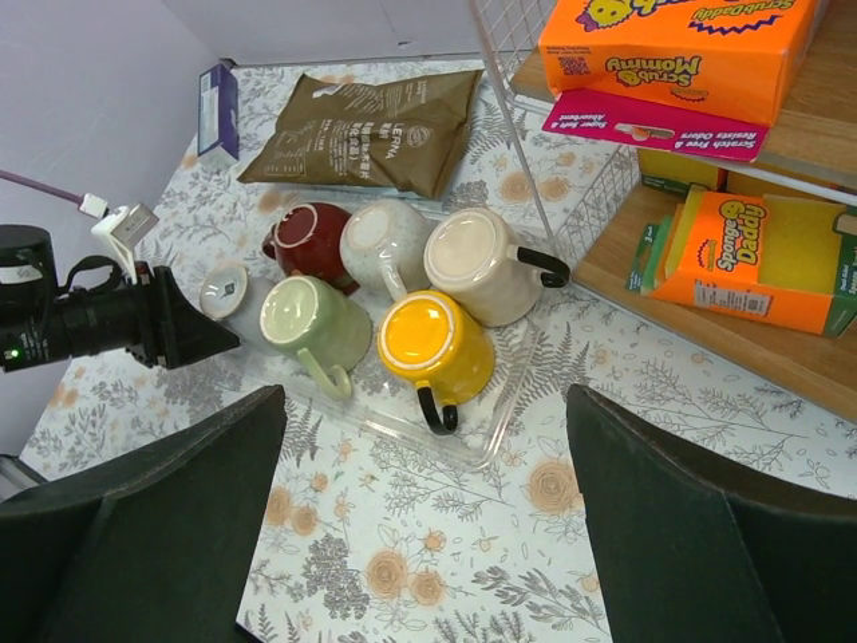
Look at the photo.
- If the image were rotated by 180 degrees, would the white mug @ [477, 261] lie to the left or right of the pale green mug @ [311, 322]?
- left
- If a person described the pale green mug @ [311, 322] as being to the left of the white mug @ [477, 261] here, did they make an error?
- no
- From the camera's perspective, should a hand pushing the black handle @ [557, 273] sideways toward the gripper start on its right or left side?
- right
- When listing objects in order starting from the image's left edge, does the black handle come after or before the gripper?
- after
